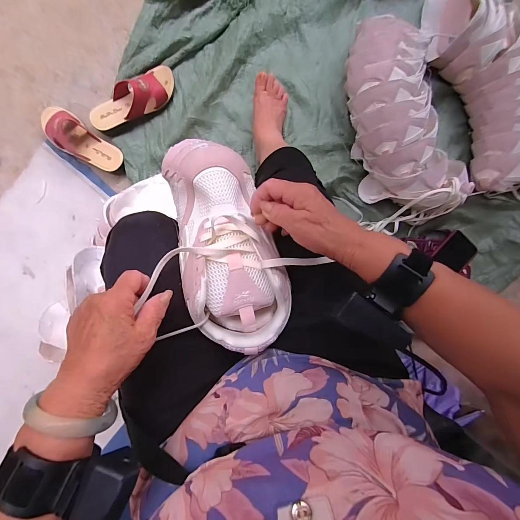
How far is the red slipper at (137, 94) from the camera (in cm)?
70.2
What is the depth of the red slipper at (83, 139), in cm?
70.0
